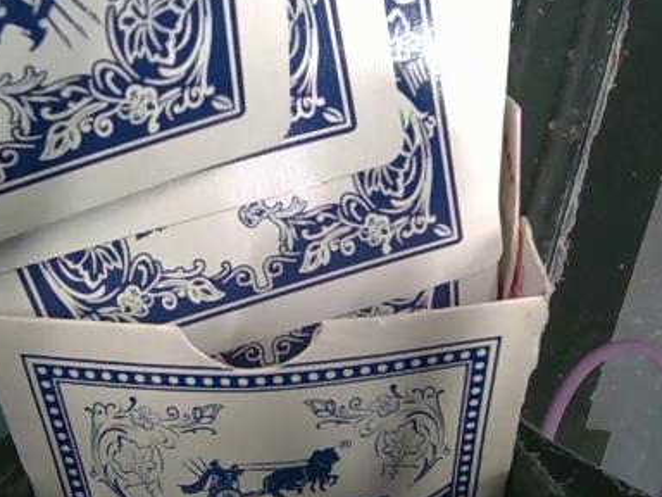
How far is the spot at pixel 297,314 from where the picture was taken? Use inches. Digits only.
3.5
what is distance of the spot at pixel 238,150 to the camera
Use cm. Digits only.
8.1
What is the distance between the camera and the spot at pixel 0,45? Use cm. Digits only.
7.2
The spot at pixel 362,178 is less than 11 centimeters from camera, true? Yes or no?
yes
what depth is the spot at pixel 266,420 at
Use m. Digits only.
0.085
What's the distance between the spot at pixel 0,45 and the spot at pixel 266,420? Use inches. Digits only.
1.9
